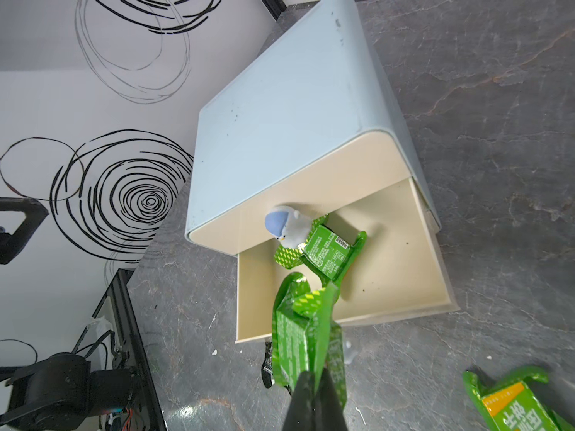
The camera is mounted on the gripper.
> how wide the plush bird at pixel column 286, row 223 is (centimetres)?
Approximately 3.1 centimetres
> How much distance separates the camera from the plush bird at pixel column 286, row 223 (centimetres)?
Approximately 17.0 centimetres
